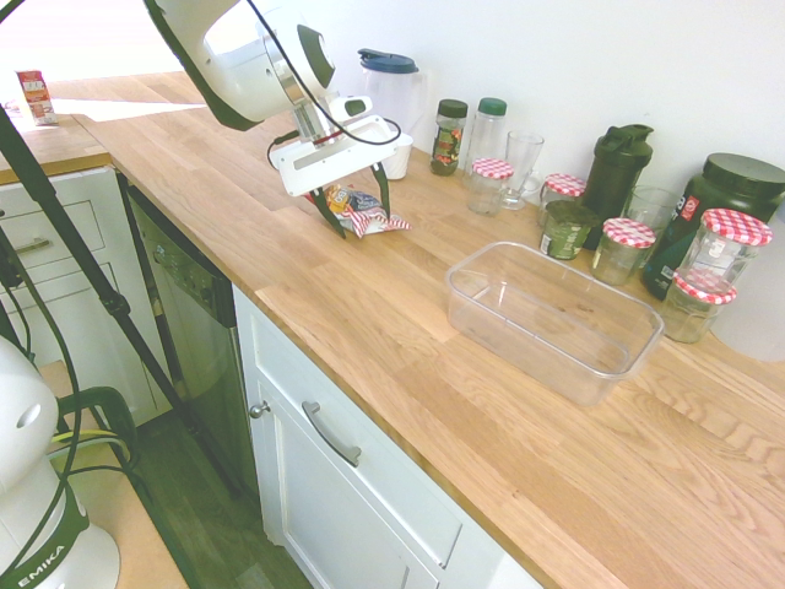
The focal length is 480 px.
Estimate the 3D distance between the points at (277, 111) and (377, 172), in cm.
19.9
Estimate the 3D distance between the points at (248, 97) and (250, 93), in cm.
0.6
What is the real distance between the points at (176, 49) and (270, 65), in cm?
12.7
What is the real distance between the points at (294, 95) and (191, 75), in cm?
13.2
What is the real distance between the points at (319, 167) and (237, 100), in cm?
18.2
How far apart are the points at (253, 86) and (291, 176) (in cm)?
17.9
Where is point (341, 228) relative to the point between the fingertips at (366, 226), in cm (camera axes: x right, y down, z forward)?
-4.2, 0.6, -1.3
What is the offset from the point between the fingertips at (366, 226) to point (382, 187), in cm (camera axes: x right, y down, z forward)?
2.9, -6.2, -3.6
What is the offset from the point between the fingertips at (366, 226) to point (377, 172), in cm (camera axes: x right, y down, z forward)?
2.1, -8.4, -4.6
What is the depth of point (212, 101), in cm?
61.9
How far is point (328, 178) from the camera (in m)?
0.792
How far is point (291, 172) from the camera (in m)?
0.783
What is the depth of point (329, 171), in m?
0.787
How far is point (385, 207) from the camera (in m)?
0.827
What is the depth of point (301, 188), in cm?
79.4
